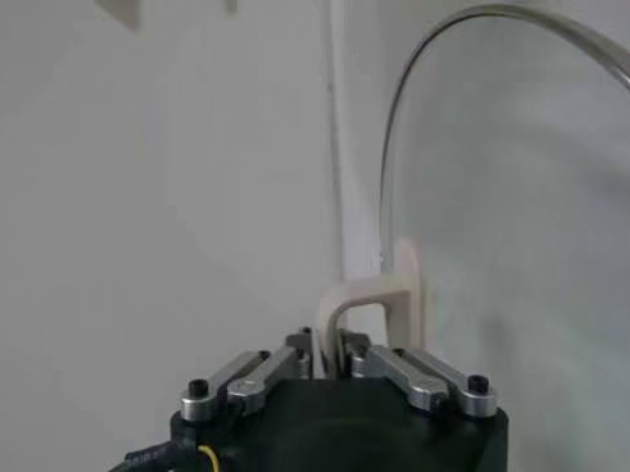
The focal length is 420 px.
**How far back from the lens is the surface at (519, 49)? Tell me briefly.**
19.9 cm, roughly.

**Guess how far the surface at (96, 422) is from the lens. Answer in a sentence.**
That's 59.2 cm.

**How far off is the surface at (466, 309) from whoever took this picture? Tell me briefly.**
Looks like 27.7 cm.

